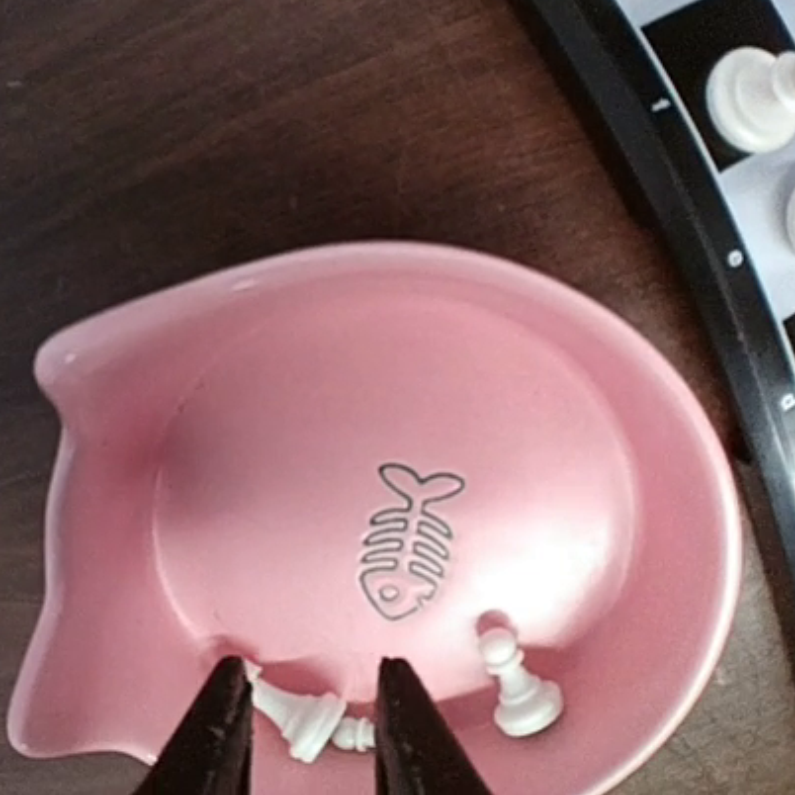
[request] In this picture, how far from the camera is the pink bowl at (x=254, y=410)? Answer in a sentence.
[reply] I'd estimate 5.4 in.
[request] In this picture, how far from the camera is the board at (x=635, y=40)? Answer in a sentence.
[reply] I'd estimate 4.2 in.
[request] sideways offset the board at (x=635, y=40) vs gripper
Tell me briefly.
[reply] 2.4 in to the right or so.
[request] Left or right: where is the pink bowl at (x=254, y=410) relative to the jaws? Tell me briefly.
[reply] Easy: left.
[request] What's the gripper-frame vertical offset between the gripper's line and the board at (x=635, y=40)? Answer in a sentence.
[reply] Moving 3.7 in up aligns it.
